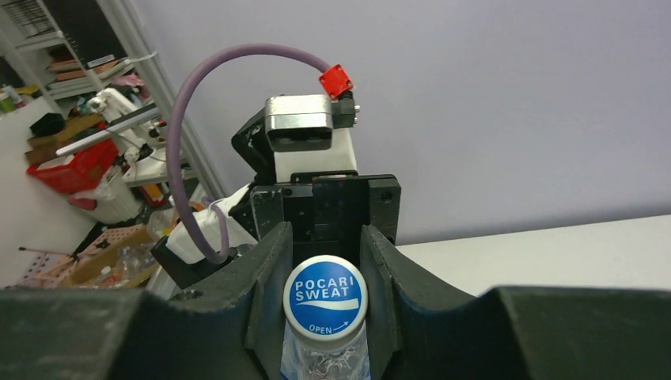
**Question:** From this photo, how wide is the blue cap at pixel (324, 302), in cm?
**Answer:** Maybe 2.8 centimetres.

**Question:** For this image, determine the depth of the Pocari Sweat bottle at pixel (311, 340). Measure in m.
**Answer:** 0.110 metres.

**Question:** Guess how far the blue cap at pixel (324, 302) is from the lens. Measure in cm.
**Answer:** I'd say 11.4 centimetres.

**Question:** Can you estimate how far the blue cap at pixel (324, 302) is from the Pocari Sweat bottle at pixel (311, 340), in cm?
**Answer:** I'd say 1.2 centimetres.

